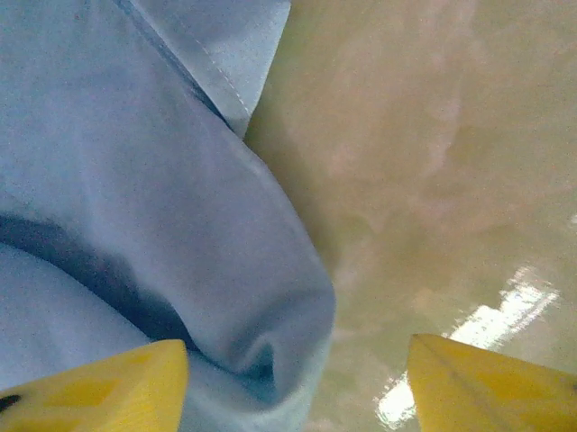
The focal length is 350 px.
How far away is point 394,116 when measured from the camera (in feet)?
0.335

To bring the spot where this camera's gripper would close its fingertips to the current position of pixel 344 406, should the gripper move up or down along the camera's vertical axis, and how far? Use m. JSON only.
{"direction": "down", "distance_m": 0.038}

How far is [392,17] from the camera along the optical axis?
9.5 centimetres

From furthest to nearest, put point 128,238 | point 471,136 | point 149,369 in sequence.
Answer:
1. point 128,238
2. point 471,136
3. point 149,369

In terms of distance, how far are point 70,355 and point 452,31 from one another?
15.4cm

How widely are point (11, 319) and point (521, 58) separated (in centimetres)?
17.8

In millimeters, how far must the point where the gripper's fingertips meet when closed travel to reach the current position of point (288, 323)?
18

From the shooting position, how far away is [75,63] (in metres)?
0.123

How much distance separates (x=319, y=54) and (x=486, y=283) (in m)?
0.086

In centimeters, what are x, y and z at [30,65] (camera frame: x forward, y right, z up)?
(12.9, -9.7, 5.6)

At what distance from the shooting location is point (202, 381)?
0.108 metres

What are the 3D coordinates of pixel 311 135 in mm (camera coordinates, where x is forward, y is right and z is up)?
(112, 7, 26)

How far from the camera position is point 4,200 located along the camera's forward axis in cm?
14.2

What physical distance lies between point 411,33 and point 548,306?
88 mm

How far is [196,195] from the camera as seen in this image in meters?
0.117

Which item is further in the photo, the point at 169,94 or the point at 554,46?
the point at 169,94

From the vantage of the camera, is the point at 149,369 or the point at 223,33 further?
the point at 223,33

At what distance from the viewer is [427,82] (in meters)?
0.097

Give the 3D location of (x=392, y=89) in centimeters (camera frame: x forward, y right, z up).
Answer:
(10.0, 2.9, 3.6)

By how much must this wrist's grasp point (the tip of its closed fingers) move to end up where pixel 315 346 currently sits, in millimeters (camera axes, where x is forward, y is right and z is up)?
(16, 6, -4)

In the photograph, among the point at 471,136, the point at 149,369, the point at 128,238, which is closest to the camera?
the point at 149,369

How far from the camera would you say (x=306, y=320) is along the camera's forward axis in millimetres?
110

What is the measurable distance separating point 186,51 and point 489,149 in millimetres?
93

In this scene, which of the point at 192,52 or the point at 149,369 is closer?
the point at 149,369

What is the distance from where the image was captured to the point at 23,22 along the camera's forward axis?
129mm

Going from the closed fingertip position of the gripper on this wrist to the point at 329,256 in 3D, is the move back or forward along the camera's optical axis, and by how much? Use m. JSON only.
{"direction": "forward", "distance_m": 0.029}

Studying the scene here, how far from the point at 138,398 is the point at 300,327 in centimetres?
5.4
